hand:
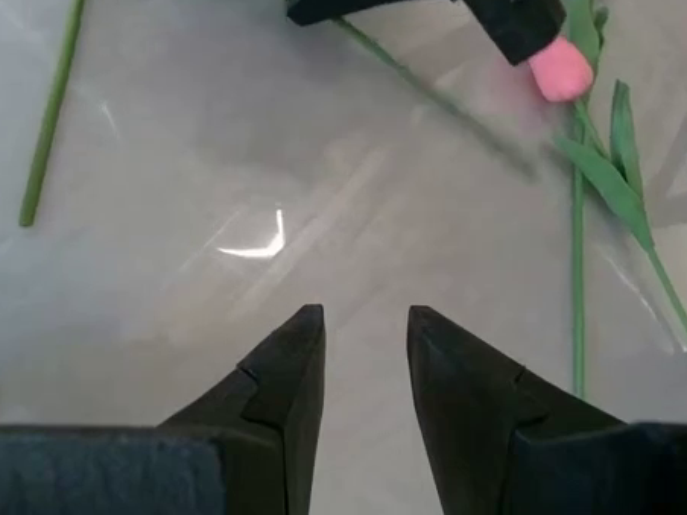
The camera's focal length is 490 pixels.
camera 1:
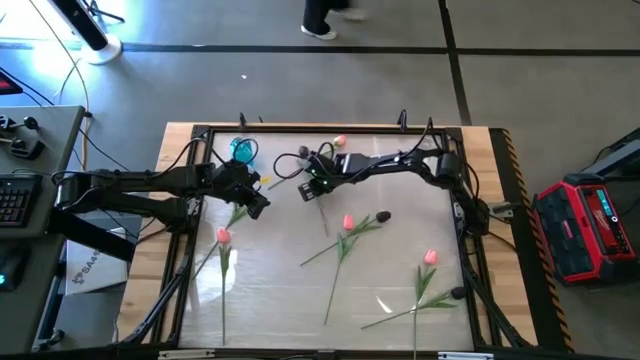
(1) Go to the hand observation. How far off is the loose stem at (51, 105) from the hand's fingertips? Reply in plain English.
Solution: I estimate 15.3 cm.
